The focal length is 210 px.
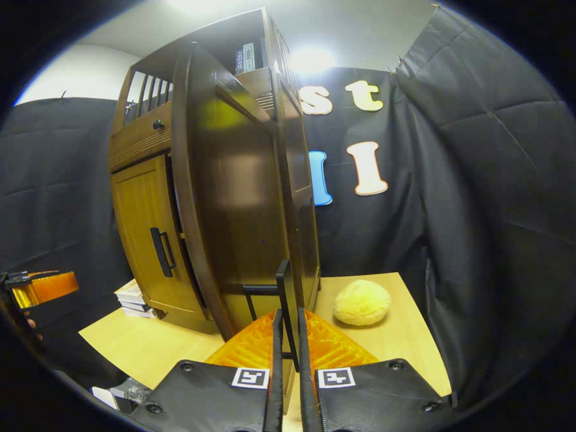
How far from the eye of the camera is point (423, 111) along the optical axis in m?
0.763

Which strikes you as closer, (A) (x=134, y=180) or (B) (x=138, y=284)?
(A) (x=134, y=180)

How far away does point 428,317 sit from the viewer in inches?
28.14

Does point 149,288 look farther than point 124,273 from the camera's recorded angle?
No

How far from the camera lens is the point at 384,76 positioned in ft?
3.183

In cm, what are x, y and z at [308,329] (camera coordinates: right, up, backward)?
(1.2, -7.6, -10.7)

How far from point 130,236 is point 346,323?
718 mm

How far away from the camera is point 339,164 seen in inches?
41.40

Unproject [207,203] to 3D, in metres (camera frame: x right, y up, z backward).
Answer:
(-0.046, 0.009, -0.113)

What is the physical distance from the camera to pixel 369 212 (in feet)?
3.427

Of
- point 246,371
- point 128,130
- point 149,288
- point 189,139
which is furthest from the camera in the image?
point 149,288

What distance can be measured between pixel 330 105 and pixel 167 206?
1.057 m

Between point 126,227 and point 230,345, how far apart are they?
0.623 meters

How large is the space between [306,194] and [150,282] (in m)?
0.572

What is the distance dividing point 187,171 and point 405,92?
135.3cm

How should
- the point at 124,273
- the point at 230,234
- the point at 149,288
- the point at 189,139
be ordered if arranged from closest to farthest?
the point at 189,139 < the point at 230,234 < the point at 149,288 < the point at 124,273

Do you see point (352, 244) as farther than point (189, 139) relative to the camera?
Yes

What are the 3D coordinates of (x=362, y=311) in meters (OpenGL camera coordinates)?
(0.202, -0.293, -0.487)

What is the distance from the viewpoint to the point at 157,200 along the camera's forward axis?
44.1 centimetres

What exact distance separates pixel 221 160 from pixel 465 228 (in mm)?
901

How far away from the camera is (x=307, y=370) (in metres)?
0.065

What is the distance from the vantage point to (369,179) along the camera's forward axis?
1.025 m

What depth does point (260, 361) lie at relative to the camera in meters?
0.073
